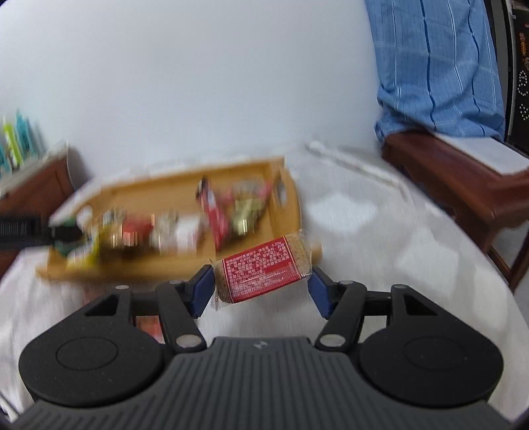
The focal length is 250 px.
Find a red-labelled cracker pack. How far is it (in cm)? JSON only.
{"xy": [264, 273], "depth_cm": 14.0}
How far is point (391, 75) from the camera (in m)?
0.476
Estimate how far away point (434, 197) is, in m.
0.388
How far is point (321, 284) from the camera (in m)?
0.106
